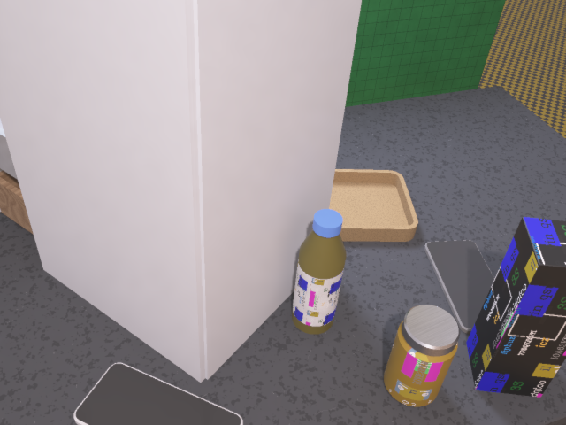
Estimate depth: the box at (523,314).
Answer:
22.0 inches
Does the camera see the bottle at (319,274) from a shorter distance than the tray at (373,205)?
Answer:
yes
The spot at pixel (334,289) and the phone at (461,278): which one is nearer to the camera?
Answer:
the spot at pixel (334,289)
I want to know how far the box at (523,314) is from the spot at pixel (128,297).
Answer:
15.8 inches
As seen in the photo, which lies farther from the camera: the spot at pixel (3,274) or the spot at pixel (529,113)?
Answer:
the spot at pixel (529,113)
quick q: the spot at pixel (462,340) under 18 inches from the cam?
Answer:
no
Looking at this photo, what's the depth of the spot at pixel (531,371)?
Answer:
24.2 inches
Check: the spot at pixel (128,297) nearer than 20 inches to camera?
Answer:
no
